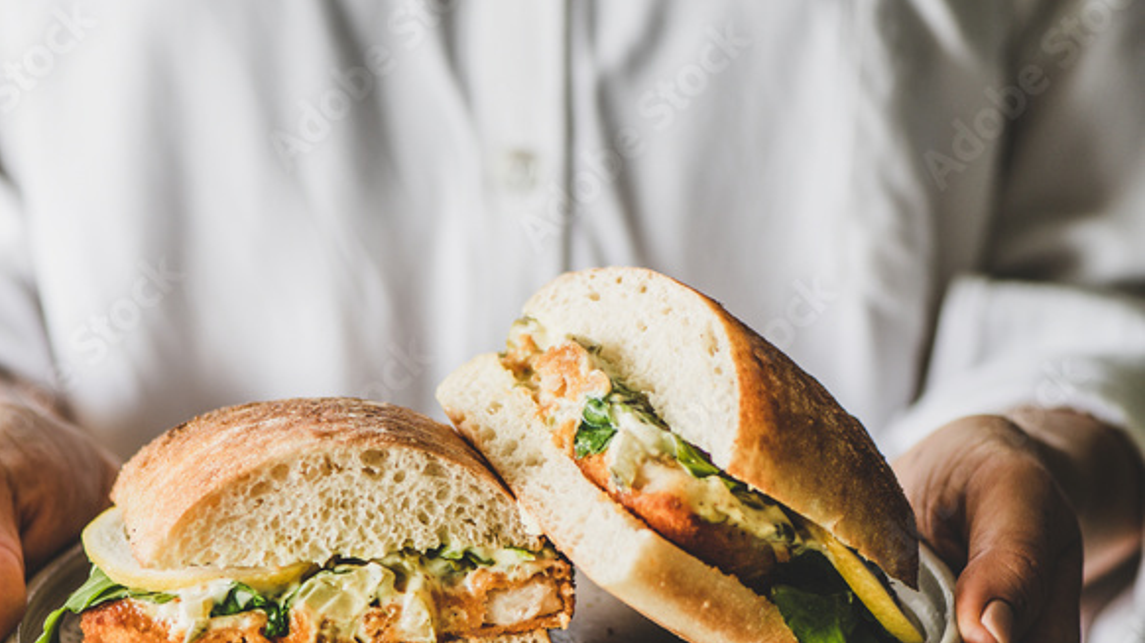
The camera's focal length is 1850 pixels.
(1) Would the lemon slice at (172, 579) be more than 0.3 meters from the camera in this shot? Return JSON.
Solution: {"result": true}
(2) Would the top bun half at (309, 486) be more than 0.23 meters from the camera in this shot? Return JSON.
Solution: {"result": true}
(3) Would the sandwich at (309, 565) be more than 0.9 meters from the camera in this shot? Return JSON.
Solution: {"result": false}
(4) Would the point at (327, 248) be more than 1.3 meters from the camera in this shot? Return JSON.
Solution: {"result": false}
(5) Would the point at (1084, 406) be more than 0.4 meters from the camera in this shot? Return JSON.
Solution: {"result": true}
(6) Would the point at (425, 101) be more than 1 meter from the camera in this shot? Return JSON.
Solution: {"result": false}
